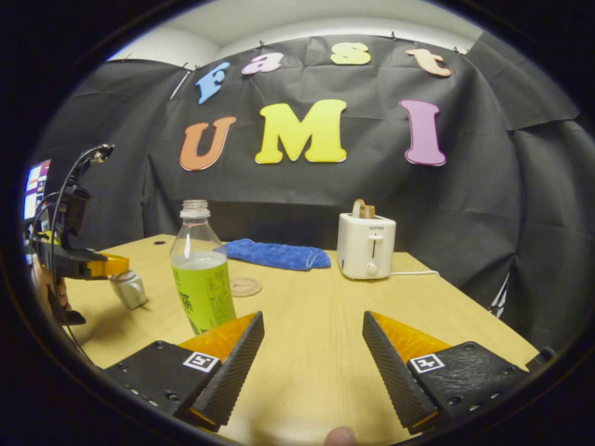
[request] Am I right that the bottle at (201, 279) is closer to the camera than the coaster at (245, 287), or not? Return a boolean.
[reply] true
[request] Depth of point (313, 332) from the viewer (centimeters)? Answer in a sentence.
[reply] In camera coordinates, point (313, 332) has a depth of 24.9 centimeters.
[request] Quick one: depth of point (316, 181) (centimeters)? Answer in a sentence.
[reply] Point (316, 181) is at a depth of 65.1 centimeters.
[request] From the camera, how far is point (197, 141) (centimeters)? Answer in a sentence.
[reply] The z-distance from the camera to point (197, 141) is 79.7 centimeters.
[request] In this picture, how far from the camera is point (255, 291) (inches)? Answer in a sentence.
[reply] From the viewpoint of this photo, point (255, 291) is 14.9 inches away.
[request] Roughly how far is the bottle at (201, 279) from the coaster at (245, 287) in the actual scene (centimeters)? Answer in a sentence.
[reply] A string stretched from the bottle at (201, 279) to the coaster at (245, 287) would measure 25.9 centimeters.
